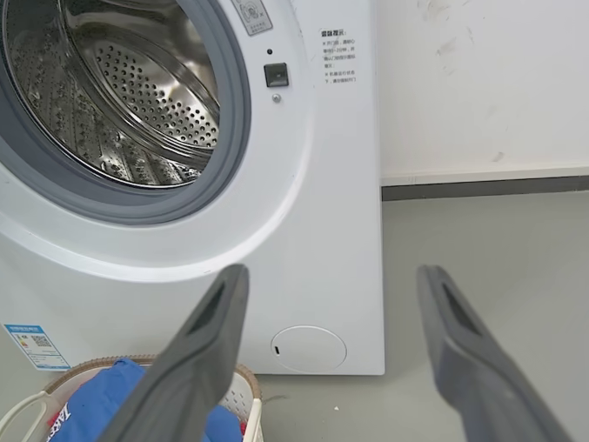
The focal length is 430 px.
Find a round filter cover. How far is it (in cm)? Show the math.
Pixel: (309, 349)
Edge pixels: (272, 349), (346, 349)
Size in the image = 346 − 272 = 74 px
True size ≈ 11.2 cm
Depth = focal length × true size ÷ size in the image = 430 × 11.2 ÷ 74 = 65.1 cm
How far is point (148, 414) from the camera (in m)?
0.07
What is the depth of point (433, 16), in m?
0.89
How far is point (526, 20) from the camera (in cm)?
88.4
